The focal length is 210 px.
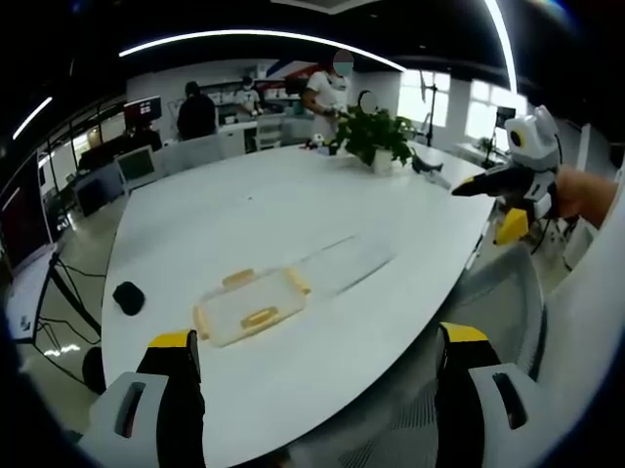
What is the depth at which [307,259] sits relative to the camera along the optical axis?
423mm

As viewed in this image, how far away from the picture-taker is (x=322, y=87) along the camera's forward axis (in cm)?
128.1

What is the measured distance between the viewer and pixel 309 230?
0.50 meters

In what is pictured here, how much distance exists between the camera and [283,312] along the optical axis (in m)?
0.32

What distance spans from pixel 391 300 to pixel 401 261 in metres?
0.11

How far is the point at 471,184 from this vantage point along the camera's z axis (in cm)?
23.8

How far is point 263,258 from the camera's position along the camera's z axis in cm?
41.9

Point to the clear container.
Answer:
(249, 304)

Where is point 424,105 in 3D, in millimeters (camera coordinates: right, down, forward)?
(2743, -3321, 4049)

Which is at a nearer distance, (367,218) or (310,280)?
(310,280)

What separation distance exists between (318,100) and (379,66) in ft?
16.75

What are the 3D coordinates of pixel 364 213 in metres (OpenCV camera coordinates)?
(0.135, -0.062, 0.583)

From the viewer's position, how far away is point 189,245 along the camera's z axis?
0.45 meters

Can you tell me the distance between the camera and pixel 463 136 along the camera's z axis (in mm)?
3704

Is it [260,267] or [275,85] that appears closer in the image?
[260,267]

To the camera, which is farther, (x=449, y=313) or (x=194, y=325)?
(x=449, y=313)

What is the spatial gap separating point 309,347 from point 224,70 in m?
5.18

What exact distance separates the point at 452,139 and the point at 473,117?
2.886ft
